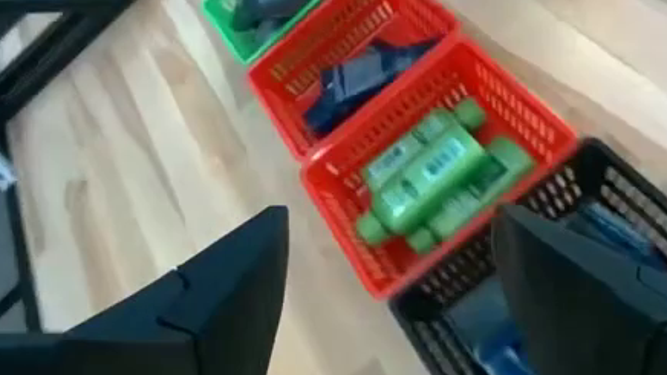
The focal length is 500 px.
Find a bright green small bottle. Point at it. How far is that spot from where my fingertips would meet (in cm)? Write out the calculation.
Where the fingertips would meet: pixel (402, 233), depth ≈ 10.9 cm
Bright green small bottle: pixel (511, 164), depth ≈ 32.2 cm
Forward = object depth − fingertip depth = 32.2 − 10.9 = 21.3 cm
Right of the fingertips ≈ 9.1 cm
Down from the fingertips ≈ -0.8 cm
Total distance = √(forward² + right² + down²) = √(21.3² + 9.1² + (-0.8)²) = 23.2 cm
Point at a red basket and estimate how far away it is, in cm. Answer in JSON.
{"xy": [456, 74], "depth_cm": 36.4}
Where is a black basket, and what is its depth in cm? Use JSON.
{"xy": [592, 178], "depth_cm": 30.5}
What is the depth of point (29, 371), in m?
0.036
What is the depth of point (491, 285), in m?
0.324
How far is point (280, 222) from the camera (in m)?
0.099
